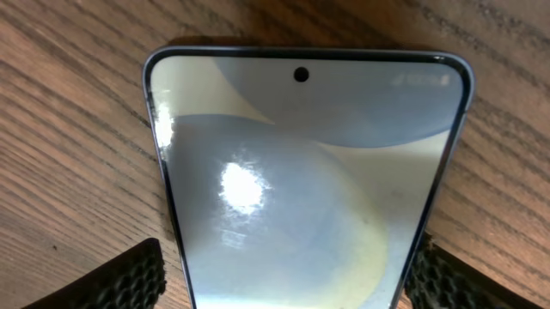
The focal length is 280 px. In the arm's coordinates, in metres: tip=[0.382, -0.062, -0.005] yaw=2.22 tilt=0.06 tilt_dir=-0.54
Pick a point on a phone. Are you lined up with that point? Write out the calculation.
Phone: pixel (306, 134)
Spot straight below the gripper: (273, 253)
Gap right in the image ≈ 0.009 m
Gap up in the image ≈ 0.045 m
Image right, in the arm's axes = (cos(yaw), sin(yaw)) = (cos(2.22), sin(2.22)) = (-0.605, 0.797)
Image up, in the arm's axes = (-sin(yaw), cos(yaw)) = (-0.797, -0.605)
Move = gap right × image right + gap up × image up = 0.009 × (-0.605, 0.797) + 0.045 × (-0.797, -0.605) = (-0.041, -0.020) m
Target = tip + move = (0.382, -0.062) + (-0.041, -0.020) = (0.341, -0.082) m
Length of the move = √((-0.041)² + (-0.020)²) = 0.046 m
Lined up (within 0.02 m)? 0.046 ≥ 0.02, so no
